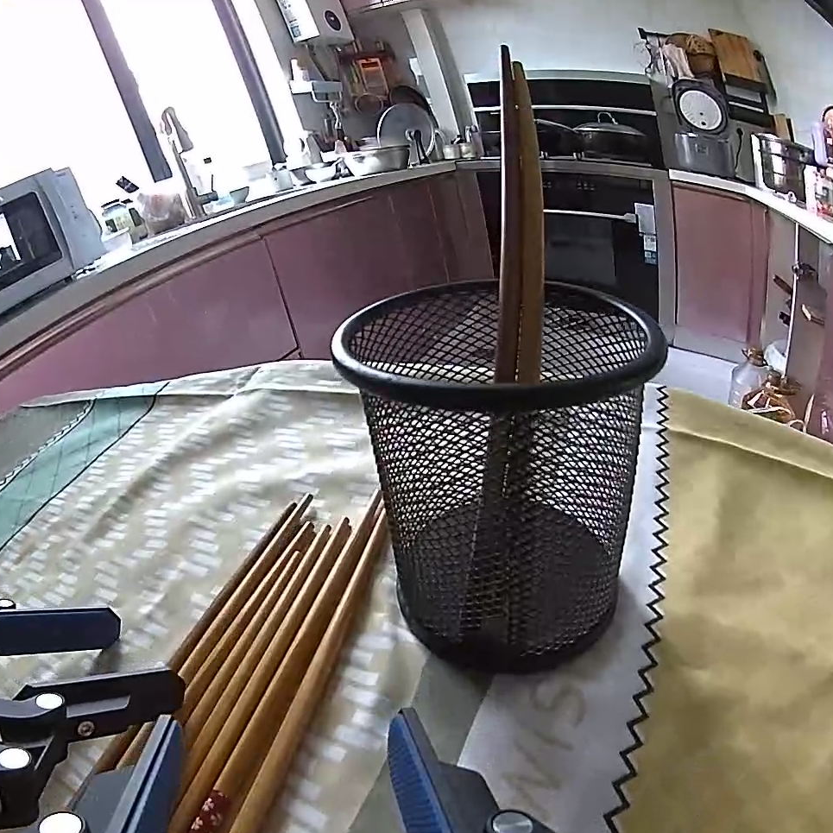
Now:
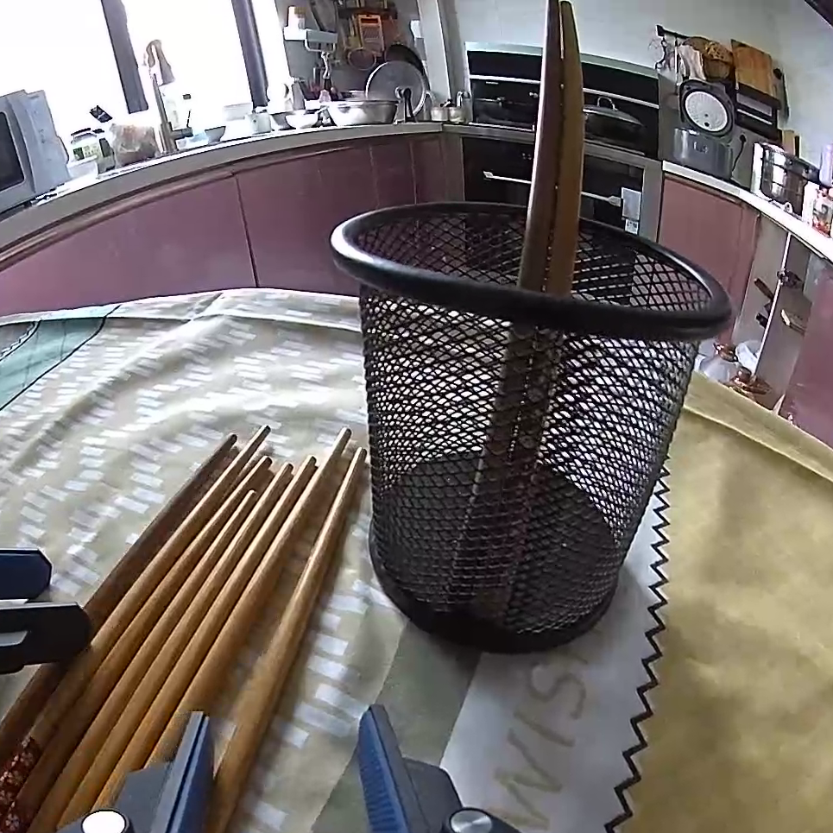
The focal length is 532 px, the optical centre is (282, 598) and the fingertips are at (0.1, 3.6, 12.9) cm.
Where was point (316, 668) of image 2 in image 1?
[350, 696]
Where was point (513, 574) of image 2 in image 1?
[507, 605]
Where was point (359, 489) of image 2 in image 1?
[384, 542]
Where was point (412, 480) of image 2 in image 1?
[422, 535]
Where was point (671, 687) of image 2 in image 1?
[664, 692]
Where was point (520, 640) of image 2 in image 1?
[525, 661]
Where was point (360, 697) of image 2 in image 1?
[388, 718]
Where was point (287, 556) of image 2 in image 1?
[329, 606]
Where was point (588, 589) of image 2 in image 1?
[582, 613]
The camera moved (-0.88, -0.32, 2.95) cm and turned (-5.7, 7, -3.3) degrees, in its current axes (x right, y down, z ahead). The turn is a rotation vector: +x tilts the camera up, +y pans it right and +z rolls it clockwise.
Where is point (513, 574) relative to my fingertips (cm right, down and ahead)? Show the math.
Match in image 1: (507, 605)
Lens distortion: small
Without the rotation = (507, 605) rotated by (5.7, -7, 3.3) degrees = (435, 563)
Parallax in x = 435 - 513 = -78 px
Pixels from centre = 435 - 282 = 153 px
Depth = (focal length * move right - pixels from centre * move ahead) / parallax = (532 * (-0.88) - 153 * 2.95) / (-78) = (-468.16 - 451.35) / (-78) = -919.51 / (-78) = 11.8 cm
Right of the camera: about 5.5 cm
Down from the camera: about -0.6 cm
From the fingertips = (right, down, depth) - fingertips = (5.5, -0.6, 11.8) - (0.1, 3.6, 12.9) = (5.4, -4.2, -1.1) cm
Would the fingertips close on that exact spot? no
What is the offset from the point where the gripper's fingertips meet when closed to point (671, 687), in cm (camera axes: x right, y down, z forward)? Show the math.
Match in image 1: (664, 692)
Lens distortion: noticeable, but triangulation still works here
Without the rotation = (664, 692) rotated by (5.7, -7, 3.3) degrees = (565, 651)
Parallax in x = 565 - 671 = -106 px
Pixels from centre = 565 - 282 = 283 px
Depth = (focal length * move right - pixels from centre * move ahead) / parallax = (532 * (-0.88) - 283 * 2.95) / (-106) = (-468.16 - 834.85) / (-106) = -1303.01 / (-106) = 12.3 cm
Right of the camera: about 11.3 cm
Down from the camera: about 2.6 cm
From the fingertips = (right, down, depth) - fingertips = (11.3, 2.6, 12.3) - (0.1, 3.6, 12.9) = (11.2, -1.0, -0.6) cm
Would the fingertips close on that exact spot? no
